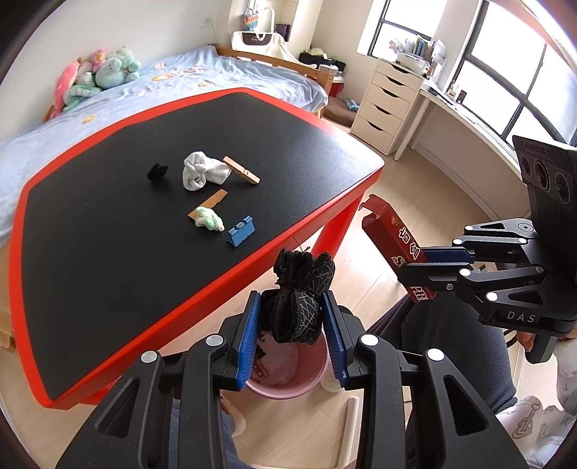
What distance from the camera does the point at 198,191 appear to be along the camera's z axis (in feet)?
0.903

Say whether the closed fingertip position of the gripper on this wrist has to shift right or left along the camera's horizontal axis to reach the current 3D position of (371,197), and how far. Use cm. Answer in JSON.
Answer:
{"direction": "right", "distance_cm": 5.5}

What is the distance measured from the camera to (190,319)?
20.6cm

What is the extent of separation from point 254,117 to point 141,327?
447mm

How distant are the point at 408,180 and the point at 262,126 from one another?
127.1 centimetres

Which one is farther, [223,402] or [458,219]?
[458,219]

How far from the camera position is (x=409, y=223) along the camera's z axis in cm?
106.6

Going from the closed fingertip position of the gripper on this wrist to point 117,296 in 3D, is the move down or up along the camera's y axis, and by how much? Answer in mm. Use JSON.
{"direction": "down", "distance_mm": 20}

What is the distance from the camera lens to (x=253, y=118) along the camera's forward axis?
42.7 cm

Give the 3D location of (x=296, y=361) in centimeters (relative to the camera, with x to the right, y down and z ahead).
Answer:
(1.5, 33.3, 57.1)

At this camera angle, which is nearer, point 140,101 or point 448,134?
point 140,101

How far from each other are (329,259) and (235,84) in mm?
980

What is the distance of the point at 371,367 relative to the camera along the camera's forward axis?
0.065m

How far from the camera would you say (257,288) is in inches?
28.38

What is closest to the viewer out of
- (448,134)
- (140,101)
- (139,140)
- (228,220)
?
(228,220)

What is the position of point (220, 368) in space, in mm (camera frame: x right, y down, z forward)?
(-25, 44, 66)

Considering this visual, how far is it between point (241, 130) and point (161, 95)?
0.610 meters

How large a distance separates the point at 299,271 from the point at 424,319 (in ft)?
0.899

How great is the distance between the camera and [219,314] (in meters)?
0.645

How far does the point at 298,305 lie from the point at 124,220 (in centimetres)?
25.9

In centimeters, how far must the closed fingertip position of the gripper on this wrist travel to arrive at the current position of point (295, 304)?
3.4

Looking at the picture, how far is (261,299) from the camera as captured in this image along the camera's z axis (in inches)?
4.50

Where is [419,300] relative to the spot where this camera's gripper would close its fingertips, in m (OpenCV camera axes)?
(0.098, 0.008, 0.016)

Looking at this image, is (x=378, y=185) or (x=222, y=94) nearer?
(x=222, y=94)

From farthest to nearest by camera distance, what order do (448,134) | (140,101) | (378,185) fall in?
(448,134), (378,185), (140,101)

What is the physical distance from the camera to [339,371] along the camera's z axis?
0.070 m

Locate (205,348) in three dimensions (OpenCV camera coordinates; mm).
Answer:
(-32, 39, 72)
